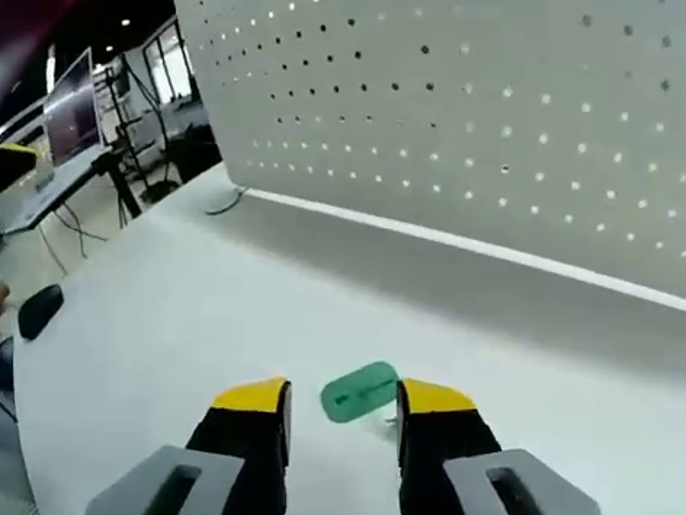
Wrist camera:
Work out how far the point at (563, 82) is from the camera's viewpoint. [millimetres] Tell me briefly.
Seen from the camera, the point at (563, 82) lies at a depth of 117mm.
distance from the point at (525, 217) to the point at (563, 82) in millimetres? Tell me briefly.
The real-world distance between the point at (525, 217) and the point at (563, 82) is approximately 99mm.
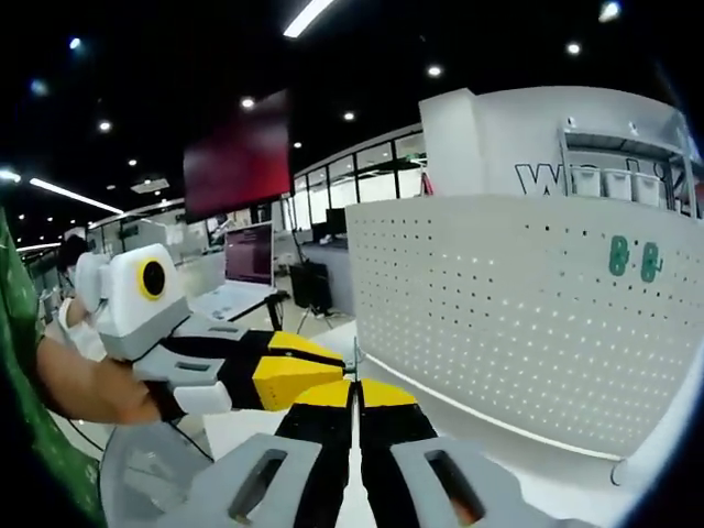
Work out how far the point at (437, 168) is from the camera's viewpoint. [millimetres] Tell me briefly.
Seen from the camera, the point at (437, 168) lies at a depth of 2453mm.
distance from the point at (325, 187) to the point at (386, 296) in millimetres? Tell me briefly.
The real-world distance between the point at (325, 187) and the point at (386, 296) is approximately 5307mm.
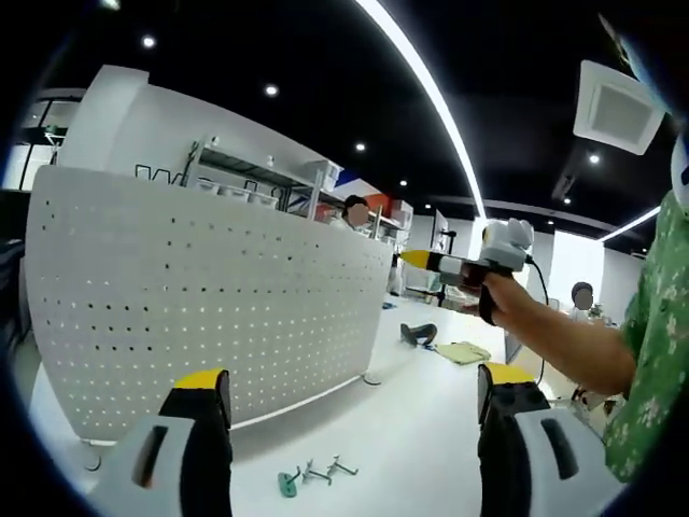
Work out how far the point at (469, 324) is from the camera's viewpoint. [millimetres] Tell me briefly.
Seen from the camera, the point at (469, 324) lies at a depth of 1399mm.
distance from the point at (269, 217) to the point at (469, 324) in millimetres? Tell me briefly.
The real-world distance between the point at (269, 217) and the point at (469, 324) is approximately 1538mm.
